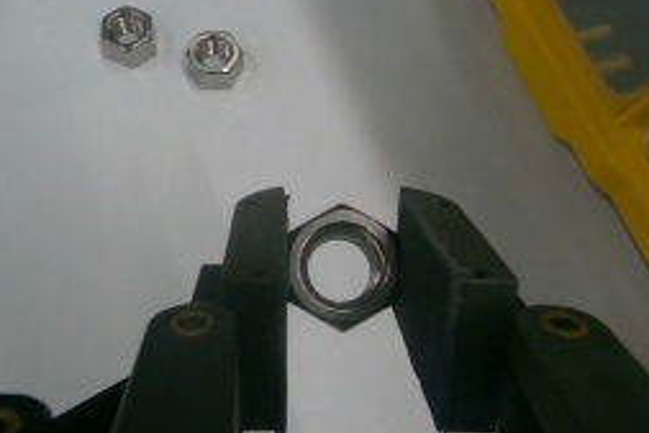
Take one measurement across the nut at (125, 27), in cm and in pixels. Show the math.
Real span ≈ 2.5 cm
Edge pixels: (123, 6), (131, 67)
Span in pixels = √((131 - 123)² + (67 - 6)²) = 62 px
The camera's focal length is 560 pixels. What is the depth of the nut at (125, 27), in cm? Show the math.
Depth = focal length · real span / span in pixels = 560 · 2.5 / 62 = 22.6 cm
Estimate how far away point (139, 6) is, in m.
0.244
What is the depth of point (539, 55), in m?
0.223
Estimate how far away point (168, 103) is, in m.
0.229
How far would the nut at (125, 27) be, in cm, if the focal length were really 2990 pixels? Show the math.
Depth = focal length · real span / span in pixels = 2990 · 2.5 / 62 = 120.6 cm
